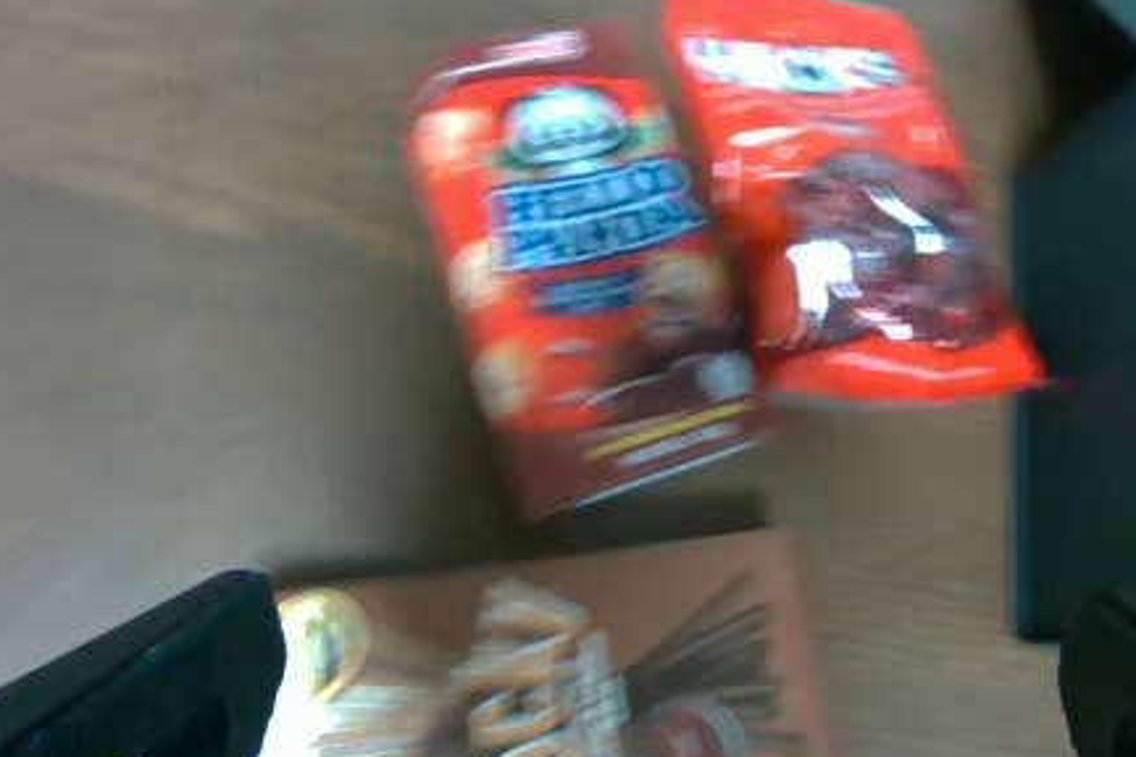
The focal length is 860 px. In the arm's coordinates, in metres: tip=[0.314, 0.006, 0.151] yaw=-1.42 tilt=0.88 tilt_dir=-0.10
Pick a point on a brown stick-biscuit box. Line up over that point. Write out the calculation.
Brown stick-biscuit box: pixel (543, 674)
Spot straight below the gripper: (506, 643)
Offset right in the image ≈ 0.010 m
Offset up in the image ≈ -0.008 m
Image right, in the arm's axes = (cos(yaw), sin(yaw)) = (cos(-1.42), sin(-1.42)) = (0.150, -0.989)
Image up, in the arm's axes = (-sin(yaw), cos(yaw)) = (0.989, 0.150)
Move = offset right × image right + offset up × image up = 0.010 × (0.150, -0.989) + (-0.008) × (0.989, 0.150) = (-0.006, -0.011) m
Goal = tip + move = (0.314, 0.006) + (-0.006, -0.011) = (0.308, -0.005) m
Distance to move = √((-0.006)² + (-0.011)²) = 0.013 m
Lined up before the move (within 0.02 m)? 0.013 < 0.02, so yes
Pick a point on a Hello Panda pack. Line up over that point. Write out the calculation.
Hello Panda pack: pixel (595, 303)
Spot straight below the gripper: (506, 643)
Offset right in the image ≈ 0.015 m
Offset up in the image ≈ 0.089 m
Image right, in the arm's axes = (cos(yaw), sin(yaw)) = (cos(-1.42), sin(-1.42)) = (0.150, -0.989)
Image up, in the arm's axes = (-sin(yaw), cos(yaw)) = (0.989, 0.150)
Move = offset right × image right + offset up × image up = 0.015 × (0.150, -0.989) + 0.089 × (0.989, 0.150) = (0.090, -0.001) m
Goal = tip + move = (0.314, 0.006) + (0.090, -0.001) = (0.404, 0.005) m
Distance to move = √(0.090² + (-0.001)²) = 0.090 m
Lined up before the move (within 0.02 m)? 0.090 ≥ 0.02, so no
